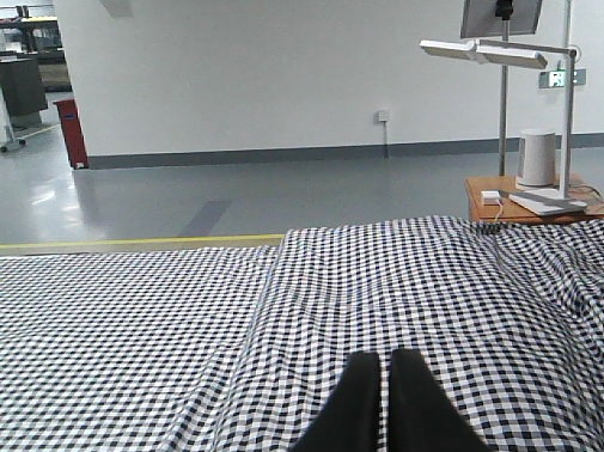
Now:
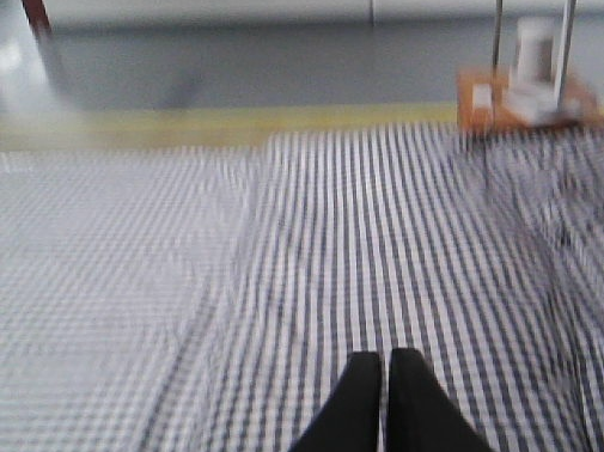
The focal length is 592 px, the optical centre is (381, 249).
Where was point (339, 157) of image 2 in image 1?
[353, 241]
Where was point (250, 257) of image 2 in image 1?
[264, 324]
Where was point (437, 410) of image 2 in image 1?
on the gripper
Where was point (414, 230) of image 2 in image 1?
[426, 293]
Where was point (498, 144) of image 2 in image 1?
[507, 234]
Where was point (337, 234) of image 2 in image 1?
[351, 304]
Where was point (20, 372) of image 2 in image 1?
[25, 435]
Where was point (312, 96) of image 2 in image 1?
[329, 216]
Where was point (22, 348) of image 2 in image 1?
[29, 414]
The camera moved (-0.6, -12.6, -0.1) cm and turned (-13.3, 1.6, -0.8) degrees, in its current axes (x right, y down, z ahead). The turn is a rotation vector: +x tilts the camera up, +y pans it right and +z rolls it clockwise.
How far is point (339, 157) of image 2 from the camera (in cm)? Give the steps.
Match in image 1: (353, 241)
Lens distortion: small
With the camera's turn undone = (353, 241) rotated by (13.3, -1.6, 0.8) degrees = (336, 100)
Shift in y = 100 − 157 = -57 px
Pixels from centre = 100 − 249 = -149 px
Depth = (focal length × move down − pixels from centre × move ahead) ÷ shift = (592 × (-12.6) − (-149) × (-0.1)) ÷ (-57) = (-7459.2 − 14.9) ÷ (-57) = -7474.1 ÷ (-57) = 131.1 cm
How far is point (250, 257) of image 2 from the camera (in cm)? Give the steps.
Match in image 1: (264, 324)
Lens distortion: small
With the camera's turn undone = (264, 324) rotated by (13.3, -1.6, 0.8) degrees = (247, 184)
Shift in y = 184 − 257 = -73 px
Pixels from centre = 184 − 249 = -65 px
Depth = (focal length × move down − pixels from centre × move ahead) ÷ shift = (592 × (-12.6) − (-65) × (-0.1)) ÷ (-73) = (-7459.2 − 6.5) ÷ (-73) = -7465.7 ÷ (-73) = 102.3 cm
